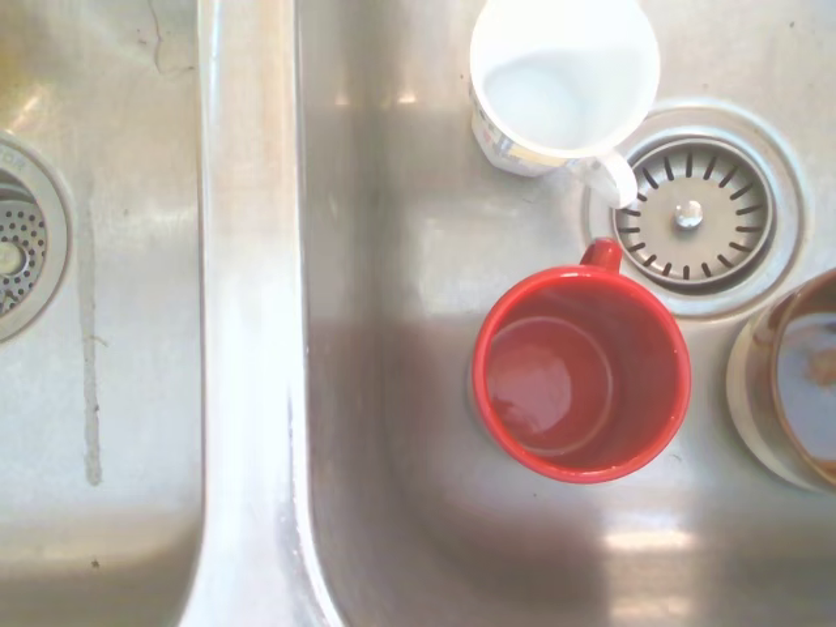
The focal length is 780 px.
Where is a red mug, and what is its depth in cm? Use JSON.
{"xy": [581, 375], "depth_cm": 42.2}
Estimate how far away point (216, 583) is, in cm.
21.9
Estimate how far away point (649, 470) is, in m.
0.422
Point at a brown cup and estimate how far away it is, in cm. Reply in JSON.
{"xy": [797, 380], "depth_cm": 42.1}
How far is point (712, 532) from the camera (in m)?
0.420
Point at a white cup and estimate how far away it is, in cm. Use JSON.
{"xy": [563, 77], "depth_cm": 41.3}
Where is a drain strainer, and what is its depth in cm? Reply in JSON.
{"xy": [689, 214], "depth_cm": 43.3}
